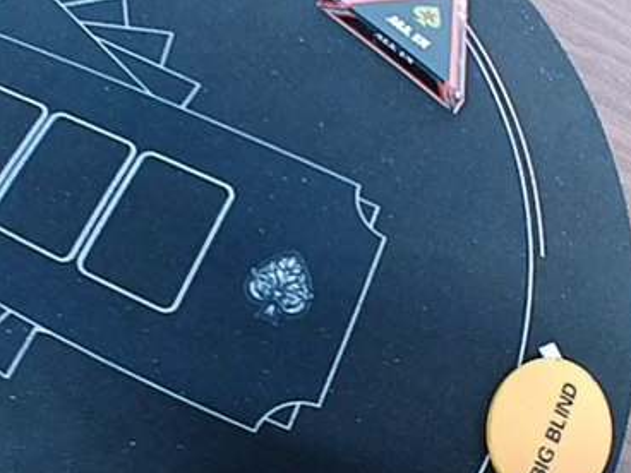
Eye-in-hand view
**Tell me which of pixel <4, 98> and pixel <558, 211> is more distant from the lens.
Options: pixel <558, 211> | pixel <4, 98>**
pixel <558, 211>

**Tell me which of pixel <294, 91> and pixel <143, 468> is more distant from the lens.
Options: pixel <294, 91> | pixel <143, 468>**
pixel <294, 91>

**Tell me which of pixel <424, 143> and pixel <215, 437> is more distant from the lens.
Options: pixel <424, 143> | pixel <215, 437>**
pixel <424, 143>

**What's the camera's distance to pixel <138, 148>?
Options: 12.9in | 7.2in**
7.2in

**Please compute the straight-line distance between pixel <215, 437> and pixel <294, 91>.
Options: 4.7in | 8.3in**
4.7in

